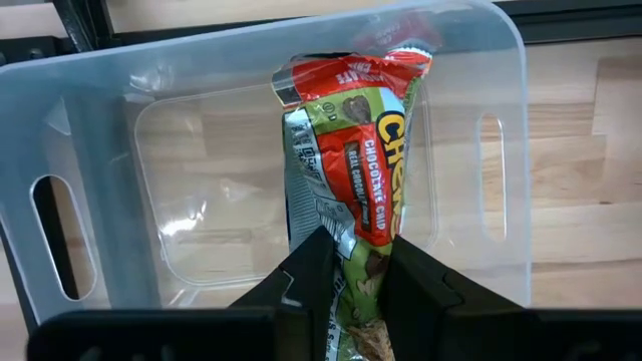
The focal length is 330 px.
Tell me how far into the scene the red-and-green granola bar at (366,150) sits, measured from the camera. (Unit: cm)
7.9cm.
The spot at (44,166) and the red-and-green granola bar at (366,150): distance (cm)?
16.3cm.
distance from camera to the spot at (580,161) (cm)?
19.8cm.
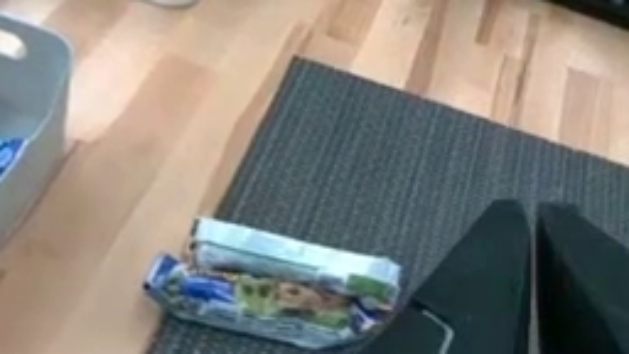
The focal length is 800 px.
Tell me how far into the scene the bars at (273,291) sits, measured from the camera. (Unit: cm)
48.1cm.
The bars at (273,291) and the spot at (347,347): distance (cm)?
5.6cm.
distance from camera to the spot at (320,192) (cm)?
55.8cm.
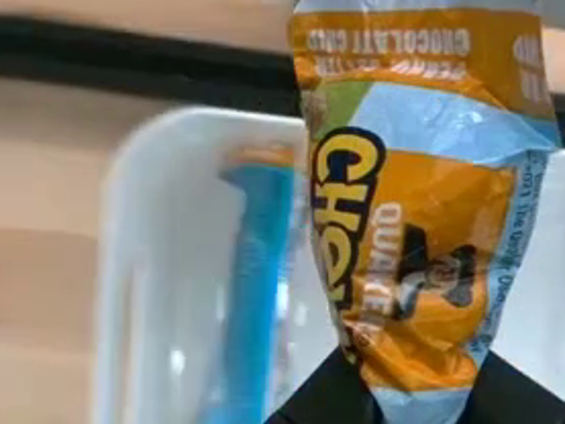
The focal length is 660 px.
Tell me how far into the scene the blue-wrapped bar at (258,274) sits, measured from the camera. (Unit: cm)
20.7cm.
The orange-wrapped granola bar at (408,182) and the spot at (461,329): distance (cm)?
1.9cm.
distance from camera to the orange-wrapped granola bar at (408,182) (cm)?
8.0cm.
